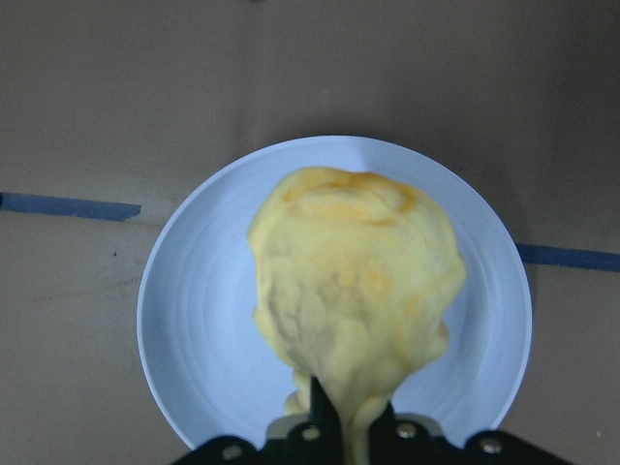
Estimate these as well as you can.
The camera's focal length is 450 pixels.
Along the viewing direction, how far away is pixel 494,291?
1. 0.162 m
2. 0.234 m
2
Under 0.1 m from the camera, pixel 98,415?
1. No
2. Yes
1
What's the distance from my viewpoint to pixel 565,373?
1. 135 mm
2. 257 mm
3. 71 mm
2
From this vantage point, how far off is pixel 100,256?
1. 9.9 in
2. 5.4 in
1
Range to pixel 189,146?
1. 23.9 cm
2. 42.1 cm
1
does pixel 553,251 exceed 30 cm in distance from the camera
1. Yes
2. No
2
